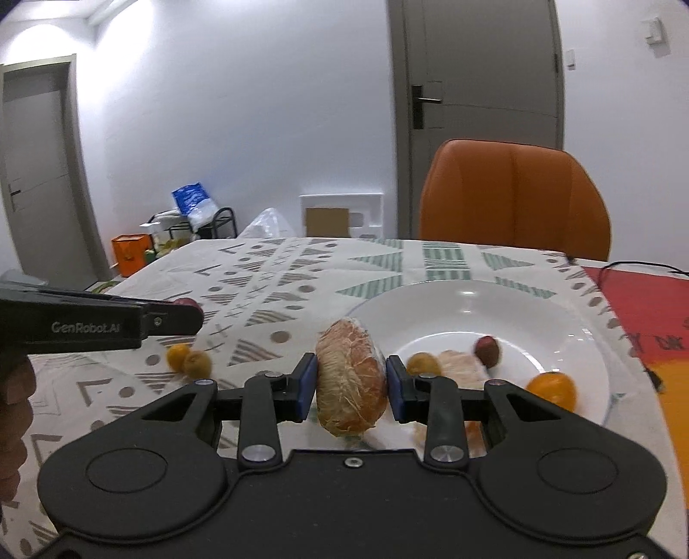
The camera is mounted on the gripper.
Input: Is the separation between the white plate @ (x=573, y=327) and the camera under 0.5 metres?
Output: yep
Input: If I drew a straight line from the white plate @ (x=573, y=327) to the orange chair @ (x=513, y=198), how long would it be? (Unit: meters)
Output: about 0.54 metres
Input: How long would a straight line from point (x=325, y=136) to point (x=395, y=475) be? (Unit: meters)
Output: about 1.71 metres
